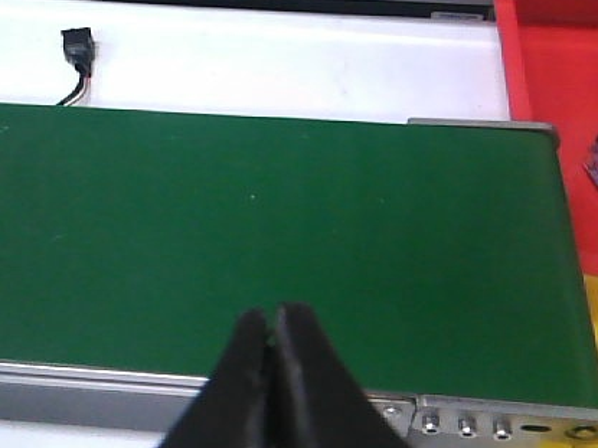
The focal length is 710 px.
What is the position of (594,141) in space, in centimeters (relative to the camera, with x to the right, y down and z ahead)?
(17.6, -5.0, 43.2)

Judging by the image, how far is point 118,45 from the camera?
0.51 meters

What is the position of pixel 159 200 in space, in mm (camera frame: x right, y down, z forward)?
(-70, -11, 351)

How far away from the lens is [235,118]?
380 millimetres

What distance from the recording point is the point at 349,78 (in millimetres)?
495

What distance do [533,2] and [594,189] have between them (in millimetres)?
152

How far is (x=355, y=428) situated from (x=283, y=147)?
297 millimetres

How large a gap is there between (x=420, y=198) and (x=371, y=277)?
52 millimetres

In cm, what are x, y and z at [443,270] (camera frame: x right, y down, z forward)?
(6.6, 2.1, 33.1)

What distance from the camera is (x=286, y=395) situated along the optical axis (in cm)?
8.9

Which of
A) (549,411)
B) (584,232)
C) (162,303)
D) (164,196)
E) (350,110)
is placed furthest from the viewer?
(350,110)

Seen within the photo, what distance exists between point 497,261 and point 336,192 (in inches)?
3.24

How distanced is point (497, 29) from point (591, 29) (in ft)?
0.27

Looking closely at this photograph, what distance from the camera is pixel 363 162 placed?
365 mm

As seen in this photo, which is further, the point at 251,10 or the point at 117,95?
the point at 251,10

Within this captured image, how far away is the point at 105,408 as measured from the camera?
0.33 m

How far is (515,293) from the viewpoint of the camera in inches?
12.78

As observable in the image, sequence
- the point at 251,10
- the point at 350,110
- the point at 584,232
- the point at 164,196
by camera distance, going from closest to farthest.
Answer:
the point at 164,196 → the point at 584,232 → the point at 350,110 → the point at 251,10

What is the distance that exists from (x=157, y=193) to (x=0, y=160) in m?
0.09

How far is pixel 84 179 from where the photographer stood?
1.173ft

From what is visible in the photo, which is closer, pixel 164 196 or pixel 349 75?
pixel 164 196

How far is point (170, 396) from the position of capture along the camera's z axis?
310mm

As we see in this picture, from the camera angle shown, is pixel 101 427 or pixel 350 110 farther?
pixel 350 110
